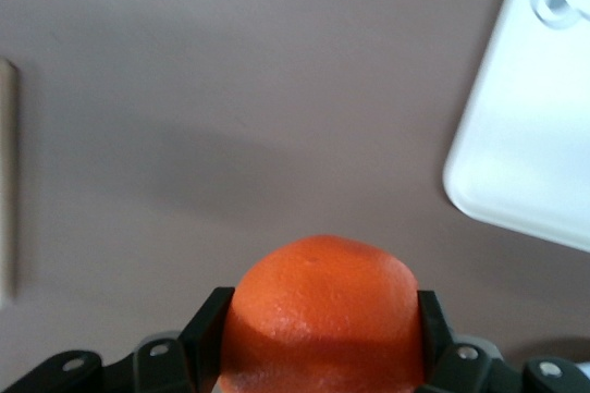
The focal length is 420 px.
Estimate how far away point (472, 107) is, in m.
0.32
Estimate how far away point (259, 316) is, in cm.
12.9
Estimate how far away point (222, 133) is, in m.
0.35
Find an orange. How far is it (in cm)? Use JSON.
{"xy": [322, 334], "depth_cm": 12.1}
